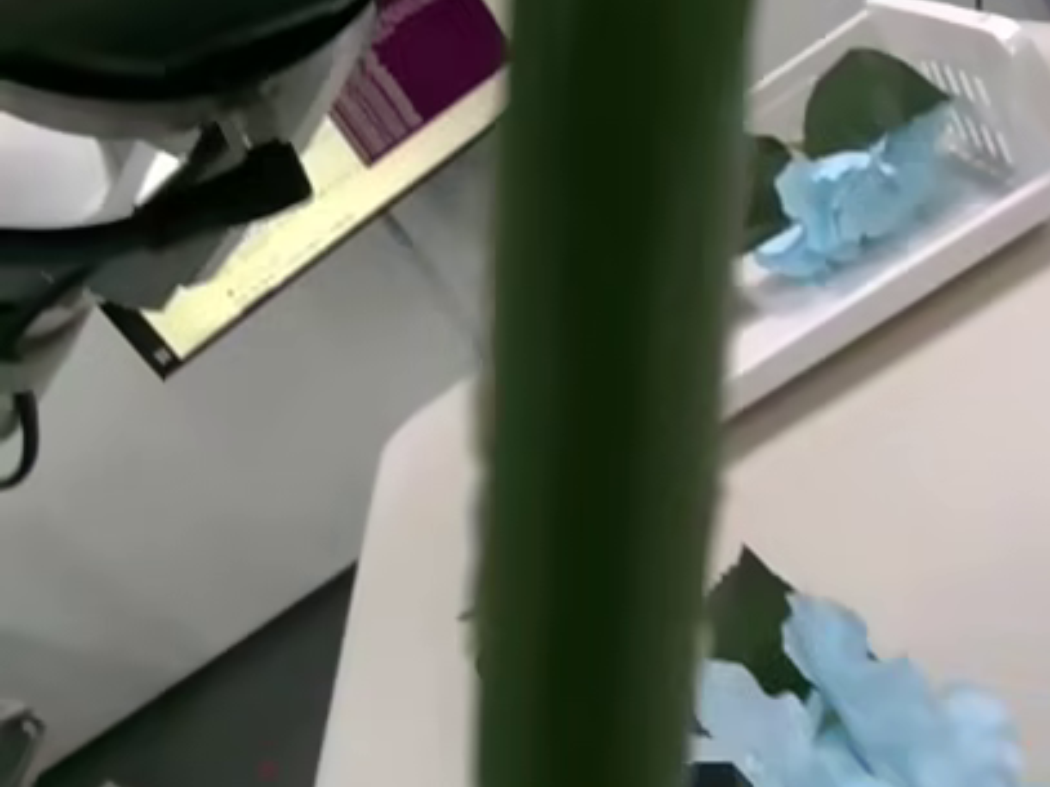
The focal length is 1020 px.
### will need to grip the dark leaf at [857, 99], how wide is it
Use cm.
7.9 cm

### Estimate depth: the dark leaf at [857, 99]. Use cm.
67.8 cm

